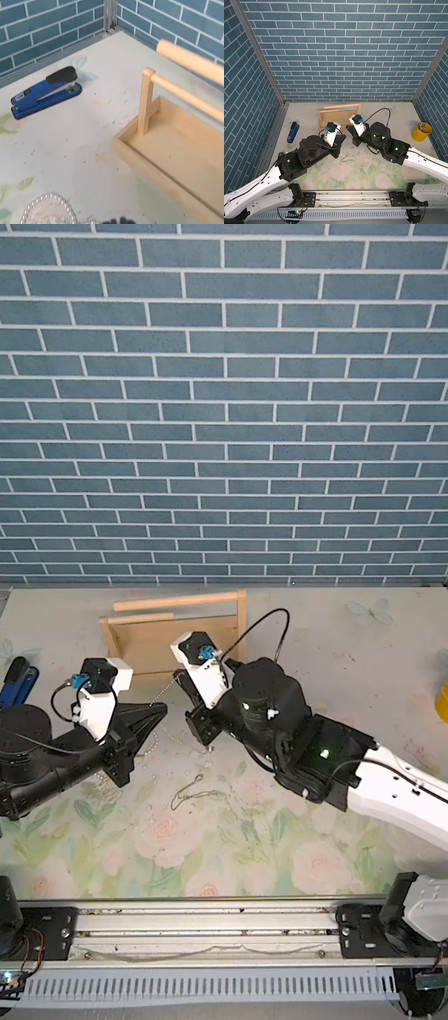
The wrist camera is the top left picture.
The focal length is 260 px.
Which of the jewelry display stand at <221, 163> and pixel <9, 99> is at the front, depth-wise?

The jewelry display stand at <221, 163>.

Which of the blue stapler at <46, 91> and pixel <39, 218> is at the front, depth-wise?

Pixel <39, 218>.

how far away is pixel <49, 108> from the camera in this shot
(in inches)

22.9 in.

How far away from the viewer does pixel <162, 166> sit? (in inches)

19.6 in.

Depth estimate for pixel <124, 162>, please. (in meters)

0.501 m.

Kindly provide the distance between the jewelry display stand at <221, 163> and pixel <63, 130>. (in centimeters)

30.9 cm.

